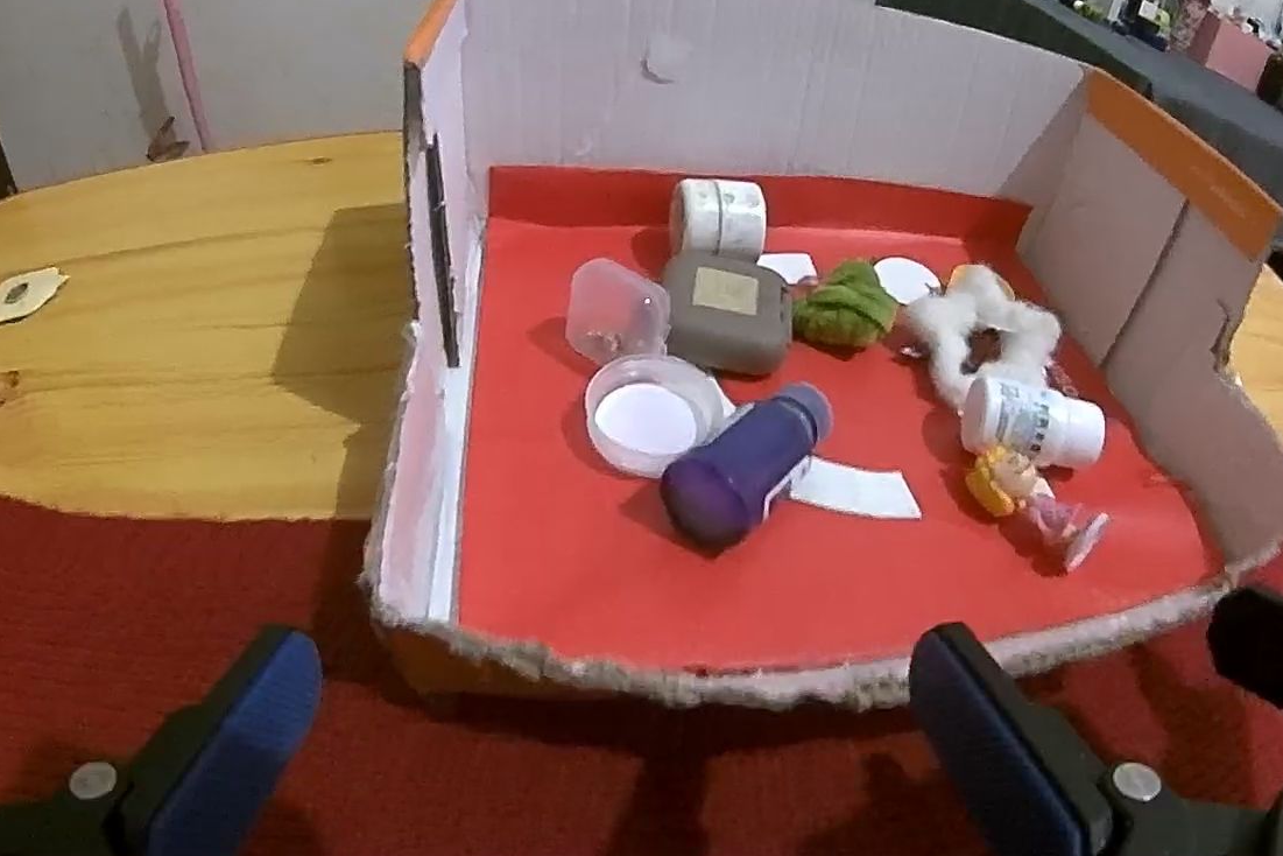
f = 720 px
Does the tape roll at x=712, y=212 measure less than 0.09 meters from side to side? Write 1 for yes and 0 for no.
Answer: 1
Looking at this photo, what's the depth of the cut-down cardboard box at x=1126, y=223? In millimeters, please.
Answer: Estimated at 239 millimeters.
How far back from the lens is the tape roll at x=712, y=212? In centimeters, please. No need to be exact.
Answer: 25 centimeters or so.
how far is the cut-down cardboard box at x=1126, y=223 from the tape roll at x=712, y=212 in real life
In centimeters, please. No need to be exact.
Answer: About 18 centimeters apart.
